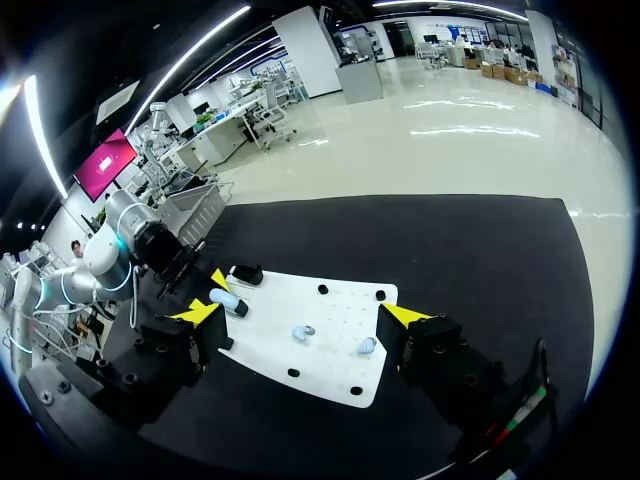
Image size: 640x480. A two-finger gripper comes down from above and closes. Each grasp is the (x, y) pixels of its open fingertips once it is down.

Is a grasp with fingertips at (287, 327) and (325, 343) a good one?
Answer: Yes

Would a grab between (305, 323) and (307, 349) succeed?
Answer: Yes

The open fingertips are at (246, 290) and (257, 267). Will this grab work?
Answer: Yes

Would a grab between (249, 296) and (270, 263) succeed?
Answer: Yes

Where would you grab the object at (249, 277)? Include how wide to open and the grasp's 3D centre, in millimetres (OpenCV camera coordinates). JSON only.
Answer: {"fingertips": [[233, 279], [271, 282]], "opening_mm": 85, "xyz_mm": [-96, 80, 344]}

